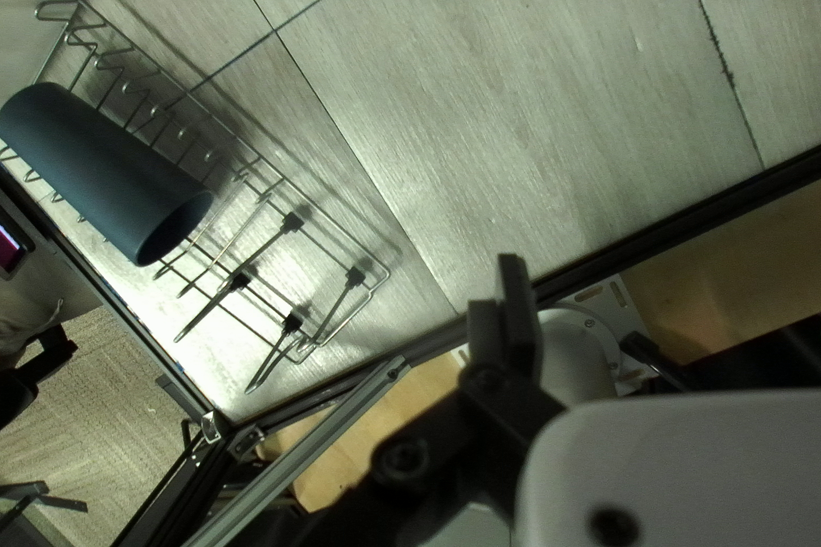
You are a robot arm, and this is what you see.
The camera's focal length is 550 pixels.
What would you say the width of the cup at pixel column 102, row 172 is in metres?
0.072
